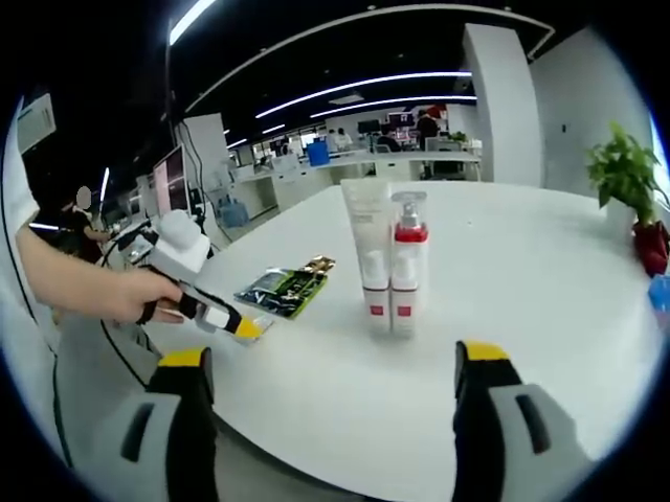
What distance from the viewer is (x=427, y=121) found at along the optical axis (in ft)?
10.627

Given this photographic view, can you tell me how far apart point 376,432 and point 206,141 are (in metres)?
5.033

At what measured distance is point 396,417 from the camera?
160mm

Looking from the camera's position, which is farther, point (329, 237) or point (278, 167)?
point (278, 167)

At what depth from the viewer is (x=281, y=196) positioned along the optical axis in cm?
304.8

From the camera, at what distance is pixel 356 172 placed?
3493 millimetres

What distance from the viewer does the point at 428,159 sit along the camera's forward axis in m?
2.138

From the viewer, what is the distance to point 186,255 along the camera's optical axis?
0.209m

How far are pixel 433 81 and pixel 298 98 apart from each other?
331.8 cm

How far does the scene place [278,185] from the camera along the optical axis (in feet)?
9.770

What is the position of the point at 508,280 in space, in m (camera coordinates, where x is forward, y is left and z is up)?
(0.286, -0.300, -0.053)

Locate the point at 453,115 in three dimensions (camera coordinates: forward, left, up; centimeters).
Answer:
(422.0, -309.0, 343.5)

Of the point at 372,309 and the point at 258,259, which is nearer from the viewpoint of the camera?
the point at 372,309

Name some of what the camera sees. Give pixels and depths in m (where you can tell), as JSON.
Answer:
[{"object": "red-banded pump bottle", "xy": [406, 261], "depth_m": 0.210}, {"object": "white tube", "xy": [366, 251]}]

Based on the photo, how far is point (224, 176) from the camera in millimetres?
3611

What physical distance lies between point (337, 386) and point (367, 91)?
5.975 metres

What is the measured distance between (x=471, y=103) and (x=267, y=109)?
5.191 metres

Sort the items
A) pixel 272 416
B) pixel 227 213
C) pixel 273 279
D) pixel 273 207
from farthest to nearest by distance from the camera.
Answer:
pixel 273 207, pixel 227 213, pixel 273 279, pixel 272 416
